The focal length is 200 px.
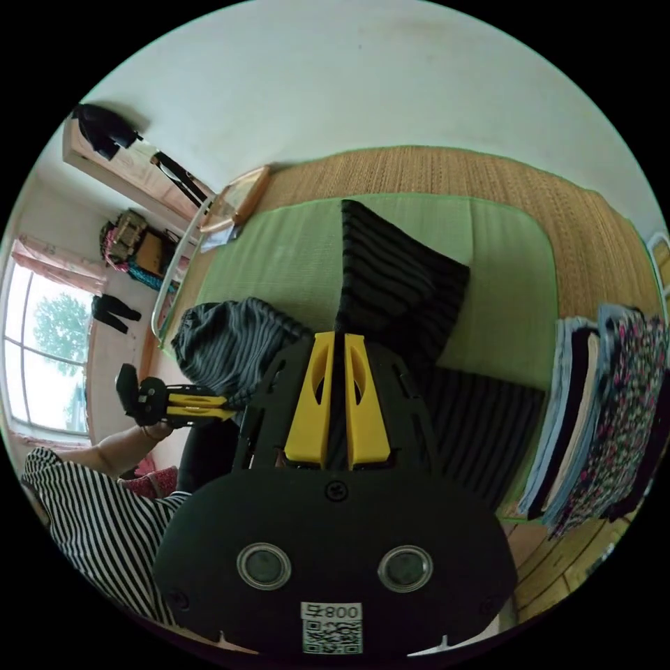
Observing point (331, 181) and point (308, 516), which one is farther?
point (331, 181)

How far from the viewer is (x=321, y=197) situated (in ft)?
1.714

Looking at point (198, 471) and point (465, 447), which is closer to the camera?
point (465, 447)

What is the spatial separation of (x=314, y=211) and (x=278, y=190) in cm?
28.3

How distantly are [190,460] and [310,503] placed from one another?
584mm

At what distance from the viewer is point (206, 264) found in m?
0.714

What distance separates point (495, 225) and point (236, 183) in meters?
1.087

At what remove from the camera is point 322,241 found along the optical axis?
0.472 m

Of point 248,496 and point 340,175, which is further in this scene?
point 340,175

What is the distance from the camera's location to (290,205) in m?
0.569

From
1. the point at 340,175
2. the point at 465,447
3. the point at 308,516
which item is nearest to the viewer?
the point at 308,516

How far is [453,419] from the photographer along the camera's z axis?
0.272 meters

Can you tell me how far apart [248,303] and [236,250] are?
0.320m

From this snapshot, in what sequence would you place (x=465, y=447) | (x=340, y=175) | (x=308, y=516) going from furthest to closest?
(x=340, y=175)
(x=465, y=447)
(x=308, y=516)

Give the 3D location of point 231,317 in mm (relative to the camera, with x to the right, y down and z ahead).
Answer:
(-309, -63, 515)

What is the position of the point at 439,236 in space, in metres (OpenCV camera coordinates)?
(0.221, -0.227, 0.363)

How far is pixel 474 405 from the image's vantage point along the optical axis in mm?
263

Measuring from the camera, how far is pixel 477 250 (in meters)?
0.325

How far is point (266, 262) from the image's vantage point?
0.539 meters

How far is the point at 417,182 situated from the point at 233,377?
0.724m

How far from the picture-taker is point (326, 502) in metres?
0.042

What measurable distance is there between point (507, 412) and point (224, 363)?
644 mm

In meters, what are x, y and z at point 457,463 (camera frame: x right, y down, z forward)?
(0.196, 0.203, 0.251)
